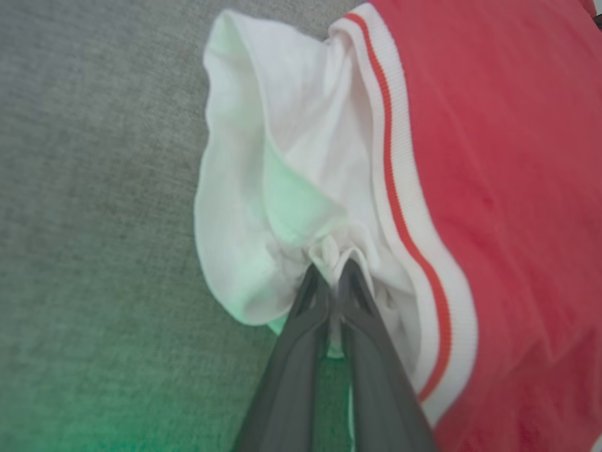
Taking depth into account, point x=24, y=236 and the white sleeve at x=264, y=188 are 5.6 cm apart.
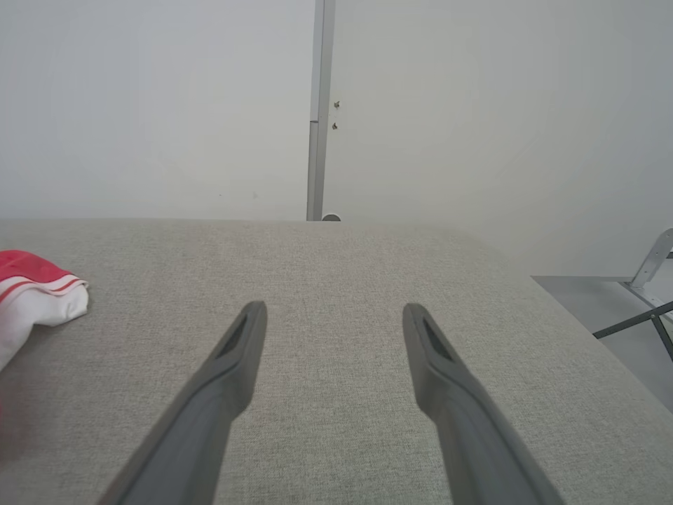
Taking depth into account, point x=540, y=233 and the smooth pale wall at x=92, y=106 are 94.7 cm apart.
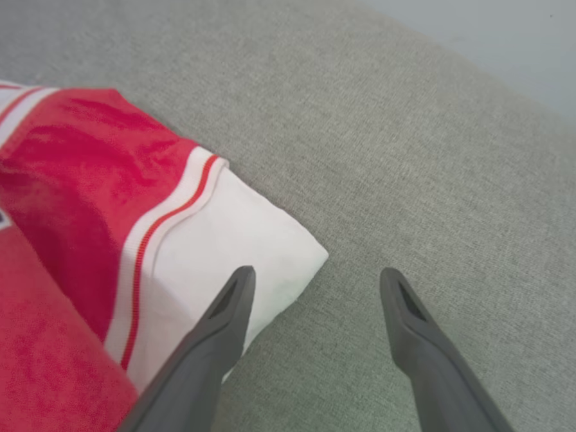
Taking depth into account, point x=251, y=98 and point x=61, y=215 are 10.9 cm apart.
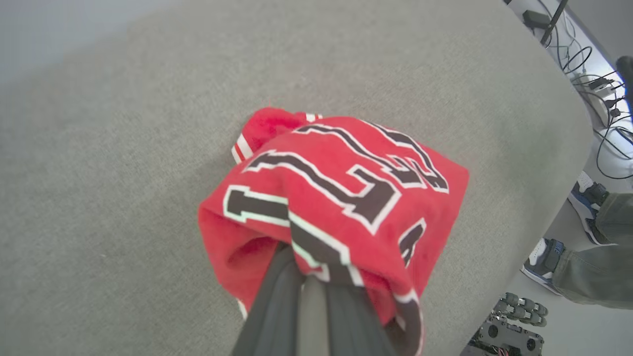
Taking depth into account, point x=499, y=287 and point x=402, y=57 are 28.3 cm apart.
